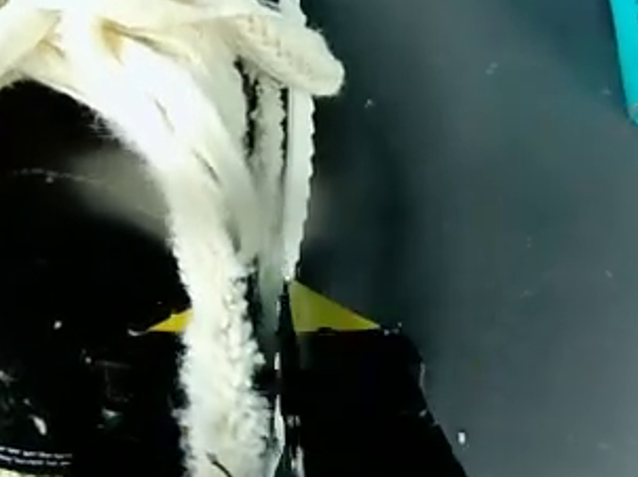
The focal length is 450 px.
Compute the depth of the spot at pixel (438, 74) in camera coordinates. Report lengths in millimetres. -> About 142 mm from the camera.
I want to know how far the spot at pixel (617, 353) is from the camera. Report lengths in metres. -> Its depth is about 0.165 m.
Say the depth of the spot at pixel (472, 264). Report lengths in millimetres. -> The camera is 149 mm from the spot at pixel (472, 264).
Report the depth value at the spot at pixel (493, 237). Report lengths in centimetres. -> Somewhere near 15.0 cm.
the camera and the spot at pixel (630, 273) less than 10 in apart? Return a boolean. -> true
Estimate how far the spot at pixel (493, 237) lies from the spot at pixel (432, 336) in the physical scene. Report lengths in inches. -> Approximately 1.6 in.
